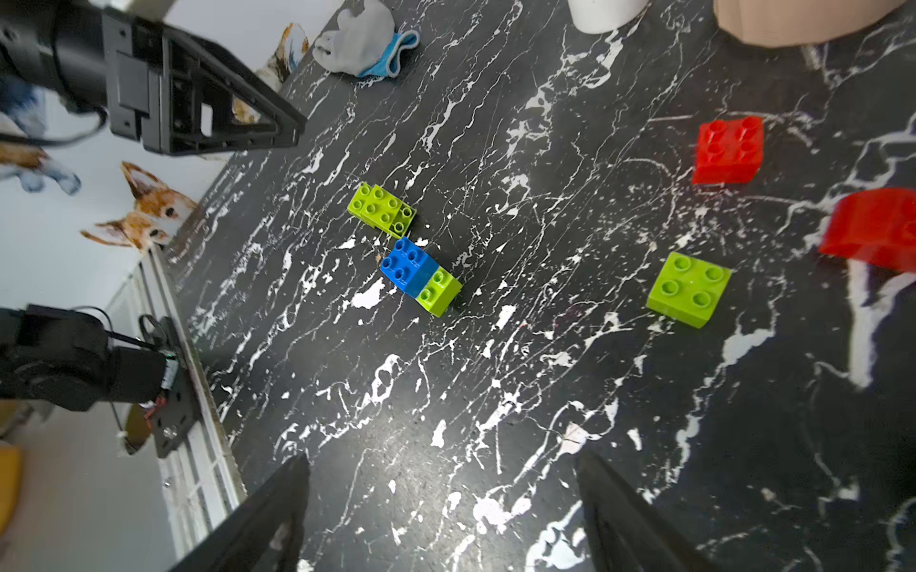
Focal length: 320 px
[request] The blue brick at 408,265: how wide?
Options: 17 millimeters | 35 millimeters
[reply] 35 millimeters
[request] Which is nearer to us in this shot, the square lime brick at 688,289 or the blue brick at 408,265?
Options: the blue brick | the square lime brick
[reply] the square lime brick
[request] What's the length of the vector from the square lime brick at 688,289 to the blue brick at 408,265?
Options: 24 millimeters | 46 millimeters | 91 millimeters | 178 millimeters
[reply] 178 millimeters
